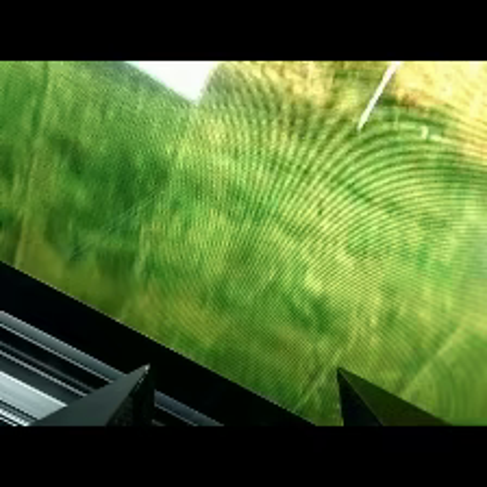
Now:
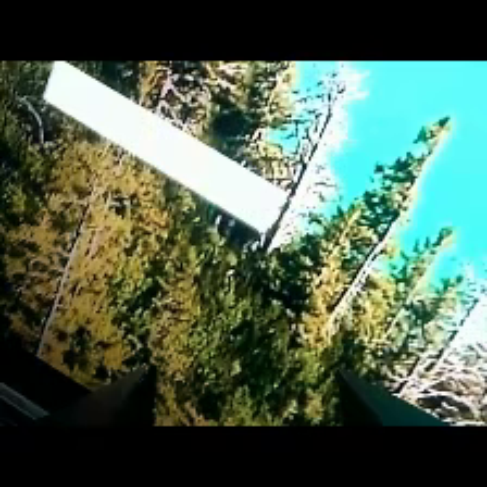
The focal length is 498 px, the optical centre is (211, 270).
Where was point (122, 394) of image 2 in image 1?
on the gripper
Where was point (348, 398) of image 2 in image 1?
on the gripper
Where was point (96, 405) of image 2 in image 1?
on the gripper
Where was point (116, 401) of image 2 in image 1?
on the gripper
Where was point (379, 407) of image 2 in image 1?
on the gripper
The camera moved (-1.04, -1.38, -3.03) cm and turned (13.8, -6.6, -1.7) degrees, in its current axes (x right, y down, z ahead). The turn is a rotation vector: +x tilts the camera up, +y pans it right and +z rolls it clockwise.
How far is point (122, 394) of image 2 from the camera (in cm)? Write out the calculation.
In image 1: it moves with the camera, so can't triangulate
Depth by eye ~ 16.0 cm
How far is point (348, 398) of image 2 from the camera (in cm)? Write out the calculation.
In image 1: it moves with the camera, so can't triangulate
Depth by eye ~ 17.6 cm
